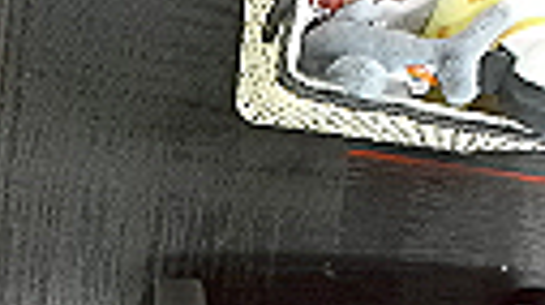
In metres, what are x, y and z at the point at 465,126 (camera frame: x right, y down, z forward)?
(0.203, -0.027, 0.403)

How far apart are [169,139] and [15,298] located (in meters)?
0.25

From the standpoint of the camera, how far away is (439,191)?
600 millimetres

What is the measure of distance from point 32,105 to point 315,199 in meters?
0.36

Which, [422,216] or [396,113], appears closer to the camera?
[396,113]

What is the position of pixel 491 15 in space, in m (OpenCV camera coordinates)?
(0.213, -0.133, 0.381)

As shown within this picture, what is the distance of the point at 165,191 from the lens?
47.1 cm

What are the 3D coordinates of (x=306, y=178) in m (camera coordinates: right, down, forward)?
(0.048, 0.036, 0.530)

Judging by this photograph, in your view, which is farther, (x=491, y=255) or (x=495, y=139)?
(x=491, y=255)

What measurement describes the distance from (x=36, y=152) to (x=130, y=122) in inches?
4.15

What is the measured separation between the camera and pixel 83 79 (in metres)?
0.45

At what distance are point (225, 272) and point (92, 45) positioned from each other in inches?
12.44

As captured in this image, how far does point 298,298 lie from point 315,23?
35.7 centimetres

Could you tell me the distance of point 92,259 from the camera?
0.44m

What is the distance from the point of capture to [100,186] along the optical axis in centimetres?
44.9

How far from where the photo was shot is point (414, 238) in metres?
0.58

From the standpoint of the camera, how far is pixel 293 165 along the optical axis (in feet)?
1.72

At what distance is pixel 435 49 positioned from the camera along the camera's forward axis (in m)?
0.39

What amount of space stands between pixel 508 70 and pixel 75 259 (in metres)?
0.51

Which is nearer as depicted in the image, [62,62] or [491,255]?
[62,62]

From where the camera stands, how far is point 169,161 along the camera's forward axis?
473mm
